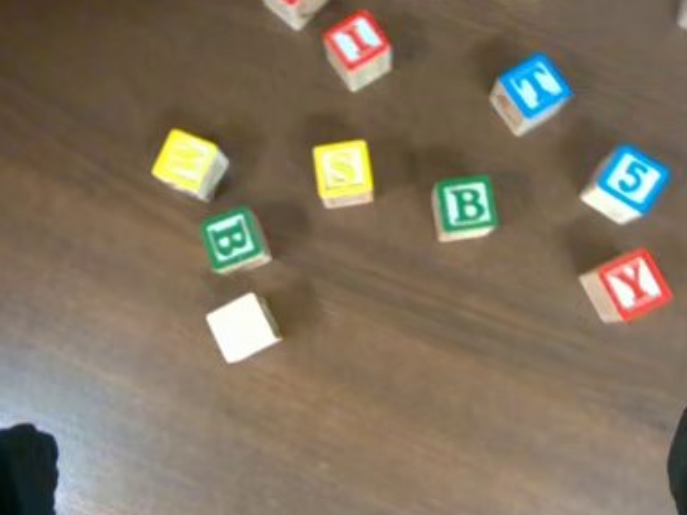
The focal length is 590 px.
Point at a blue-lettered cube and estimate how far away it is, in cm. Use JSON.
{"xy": [531, 94], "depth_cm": 33.5}
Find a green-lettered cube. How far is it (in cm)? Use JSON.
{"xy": [233, 238], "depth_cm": 33.5}
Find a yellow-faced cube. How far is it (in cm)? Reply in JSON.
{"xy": [338, 157], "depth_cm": 33.7}
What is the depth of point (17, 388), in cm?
36.2
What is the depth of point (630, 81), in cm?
36.4
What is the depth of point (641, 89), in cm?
36.3
